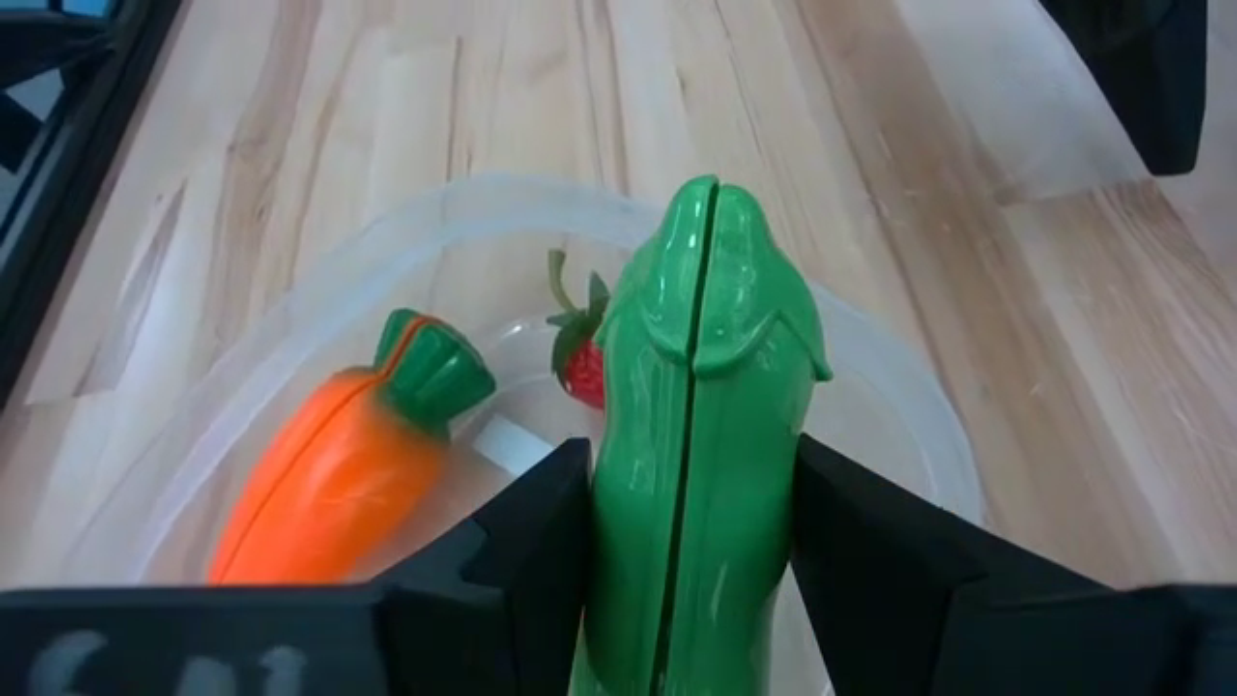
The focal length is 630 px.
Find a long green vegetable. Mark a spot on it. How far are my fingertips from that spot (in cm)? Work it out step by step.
Where the fingertips would meet: pixel (683, 465), depth ~ 11.0 cm
Long green vegetable: pixel (690, 387), depth ~ 8.4 cm
Forward = object depth - fingertip depth = 8.4 - 11.0 = -2.6 cm
Right of the fingertips ~ -0.1 cm
Down from the fingertips ~ -1.5 cm
Straight-line distance = sqrt(forward**2 + right**2 + down**2) = sqrt((-2.6)**2 + (-0.1)**2 + (-1.5)**2) = 3.0 cm
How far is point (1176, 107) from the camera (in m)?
0.153
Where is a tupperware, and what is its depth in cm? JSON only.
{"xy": [909, 435], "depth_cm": 16.0}
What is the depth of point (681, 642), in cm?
8.4
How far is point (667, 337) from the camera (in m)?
0.085
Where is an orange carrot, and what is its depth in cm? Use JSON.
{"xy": [331, 474], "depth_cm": 14.5}
